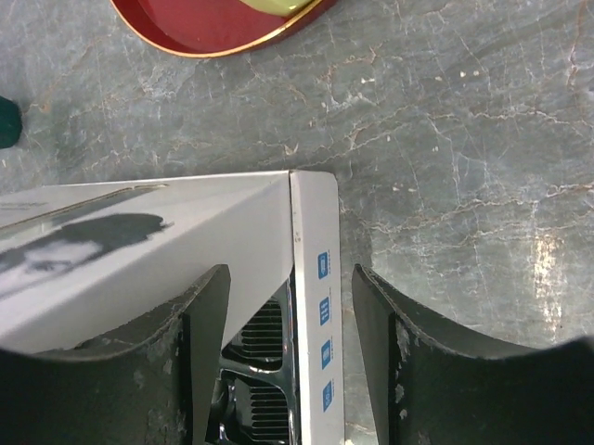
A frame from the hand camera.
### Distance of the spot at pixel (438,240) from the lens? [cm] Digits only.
22.8

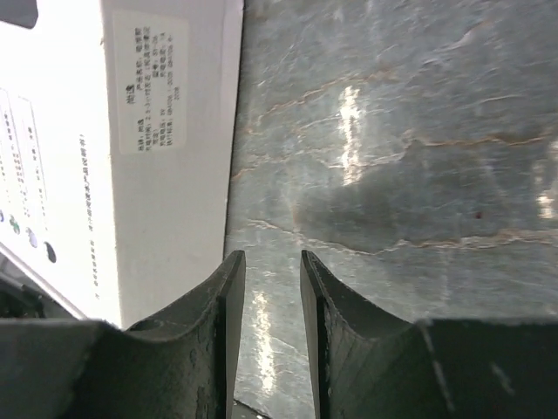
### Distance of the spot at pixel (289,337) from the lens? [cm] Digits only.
19.4

